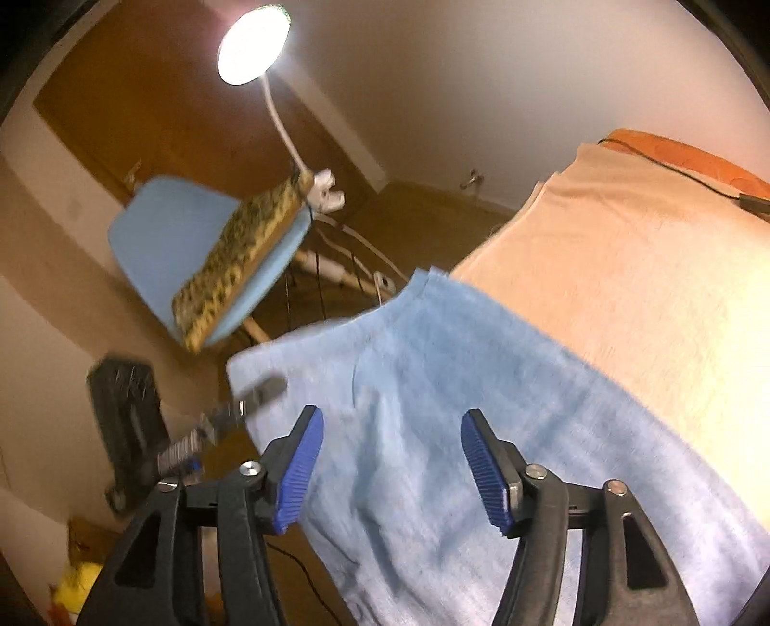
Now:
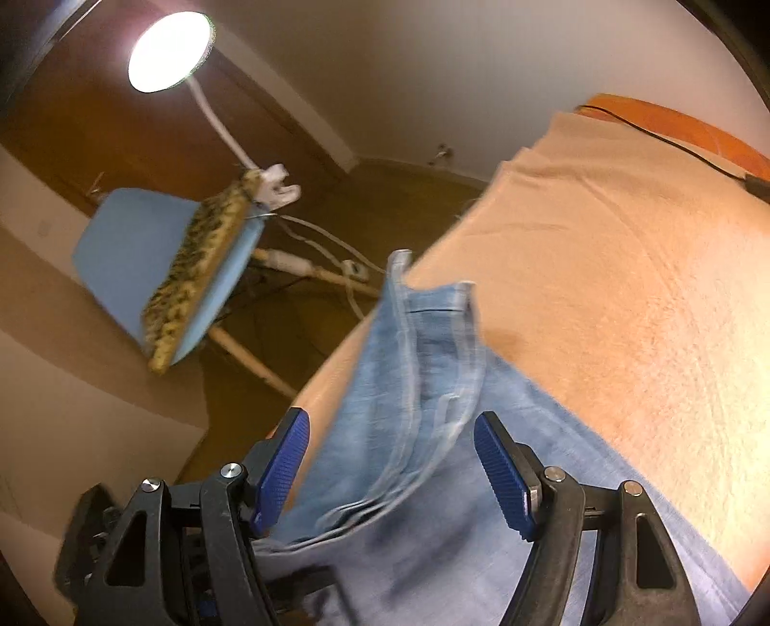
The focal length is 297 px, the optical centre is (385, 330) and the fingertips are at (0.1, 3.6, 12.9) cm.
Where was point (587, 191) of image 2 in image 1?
[606, 209]
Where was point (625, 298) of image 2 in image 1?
[634, 293]
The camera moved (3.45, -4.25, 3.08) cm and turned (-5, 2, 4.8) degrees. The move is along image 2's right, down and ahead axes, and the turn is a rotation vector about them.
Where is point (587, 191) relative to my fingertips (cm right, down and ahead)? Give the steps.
Match in image 1: (606, 209)
Lens distortion: too large to triangulate
Depth ≈ 18.4 cm
Right of the camera ≈ 16.7 cm
Down from the camera ≈ -11.5 cm
From the fingertips = (right, down, depth) - fingertips = (16.7, -11.5, 18.4) - (0.1, 3.6, 12.9) = (16.6, -15.1, 5.5) cm
Between the fingers? no
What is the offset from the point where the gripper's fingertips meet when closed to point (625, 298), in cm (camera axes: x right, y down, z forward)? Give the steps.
Match in image 1: (634, 293)
Lens distortion: too large to triangulate
Depth ≈ 14.3 cm
Right of the camera ≈ 15.3 cm
Down from the camera ≈ -2.1 cm
From the fingertips = (right, down, depth) - fingertips = (15.3, -2.1, 14.3) - (0.1, 3.6, 12.9) = (15.2, -5.7, 1.4) cm
Between the fingers? no
